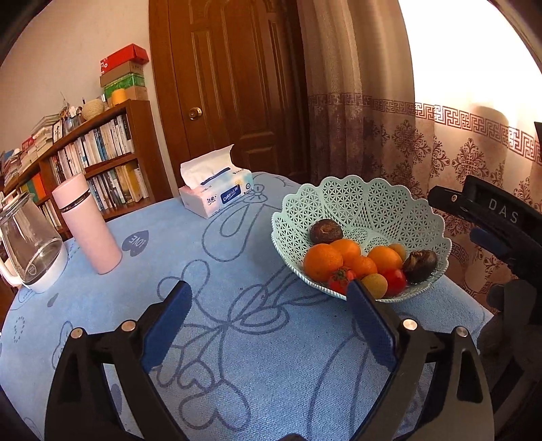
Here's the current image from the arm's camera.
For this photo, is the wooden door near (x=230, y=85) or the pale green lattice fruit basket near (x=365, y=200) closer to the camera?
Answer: The pale green lattice fruit basket
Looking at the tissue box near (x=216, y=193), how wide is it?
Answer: ~13.0 centimeters
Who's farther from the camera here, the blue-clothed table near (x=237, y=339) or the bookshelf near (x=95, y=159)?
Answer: The bookshelf
